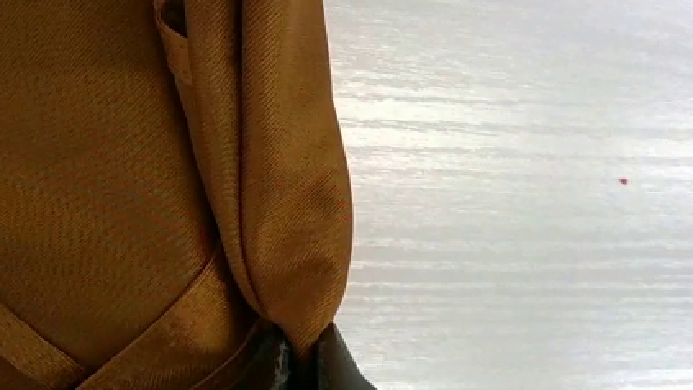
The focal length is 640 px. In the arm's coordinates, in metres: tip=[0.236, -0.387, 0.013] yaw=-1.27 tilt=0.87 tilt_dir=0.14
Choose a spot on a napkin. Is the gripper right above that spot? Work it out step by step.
Napkin: at (22, 110)
Where the gripper would land: (296, 335)
Error right in the image ≈ -0.060 m
Error up in the image ≈ 0.050 m
Image right, in the arm's axes = (cos(yaw), sin(yaw)) = (cos(-1.27), sin(-1.27)) = (0.296, -0.955)
Image up, in the arm's axes = (-sin(yaw), cos(yaw)) = (0.955, 0.296)
Move = error right × image right + error up × image up = -0.060 × (0.296, -0.955) + 0.050 × (0.955, 0.296) = (0.030, 0.072) m
New position = tip + move = (0.236, -0.387) + (0.030, 0.072) = (0.266, -0.315) m
Length of the move = √(0.030² + 0.072²) = 0.078 m
Lined up (within 0.02 m)? 0.078 ≥ 0.02, so no
